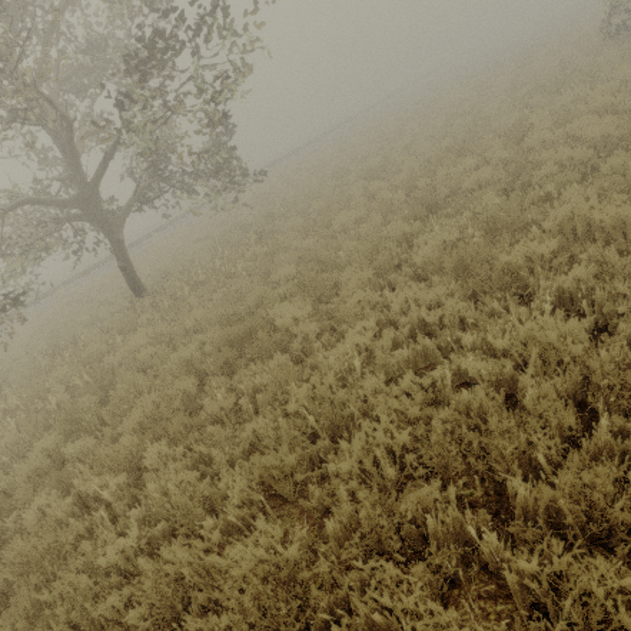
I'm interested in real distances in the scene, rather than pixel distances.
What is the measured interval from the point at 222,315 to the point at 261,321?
4.45 ft

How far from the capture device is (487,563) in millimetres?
3108

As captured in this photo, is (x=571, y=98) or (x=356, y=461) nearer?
(x=356, y=461)

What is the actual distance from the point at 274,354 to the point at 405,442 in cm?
294

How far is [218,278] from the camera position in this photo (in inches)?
444

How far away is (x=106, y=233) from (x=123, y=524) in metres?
10.5

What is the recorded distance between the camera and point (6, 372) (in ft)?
41.4

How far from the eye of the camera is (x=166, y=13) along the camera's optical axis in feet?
30.7

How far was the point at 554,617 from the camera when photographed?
8.46ft

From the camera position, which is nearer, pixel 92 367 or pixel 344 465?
pixel 344 465

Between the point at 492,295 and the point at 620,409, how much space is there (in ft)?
7.94

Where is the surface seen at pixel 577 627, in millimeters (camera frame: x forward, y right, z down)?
(2460, 1380, 1672)

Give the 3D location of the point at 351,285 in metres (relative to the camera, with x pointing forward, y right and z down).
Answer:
(7.13, 0.49, -0.42)

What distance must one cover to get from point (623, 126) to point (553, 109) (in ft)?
15.7

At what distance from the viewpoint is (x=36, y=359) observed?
42.5ft

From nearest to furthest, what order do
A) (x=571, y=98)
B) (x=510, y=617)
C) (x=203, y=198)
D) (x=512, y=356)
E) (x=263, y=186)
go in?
(x=510, y=617)
(x=512, y=356)
(x=571, y=98)
(x=203, y=198)
(x=263, y=186)

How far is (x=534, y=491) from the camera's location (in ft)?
10.1

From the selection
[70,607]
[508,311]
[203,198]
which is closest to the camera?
[70,607]

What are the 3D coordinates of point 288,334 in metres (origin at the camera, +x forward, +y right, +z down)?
(7.23, -0.47, 0.32)

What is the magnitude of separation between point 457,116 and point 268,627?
60.7 ft

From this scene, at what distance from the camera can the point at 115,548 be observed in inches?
153

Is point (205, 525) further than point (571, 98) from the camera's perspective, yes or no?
No
